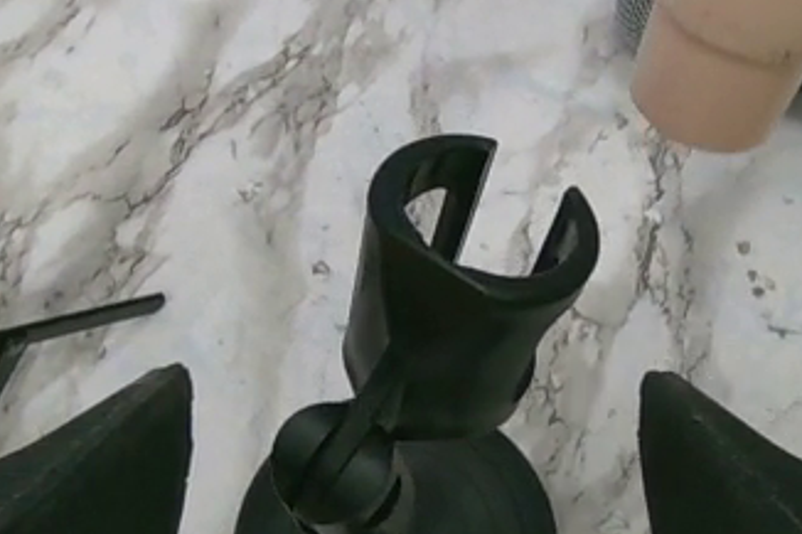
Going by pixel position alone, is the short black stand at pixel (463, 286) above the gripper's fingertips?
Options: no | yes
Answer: yes
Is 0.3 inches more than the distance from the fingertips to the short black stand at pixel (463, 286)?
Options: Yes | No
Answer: No
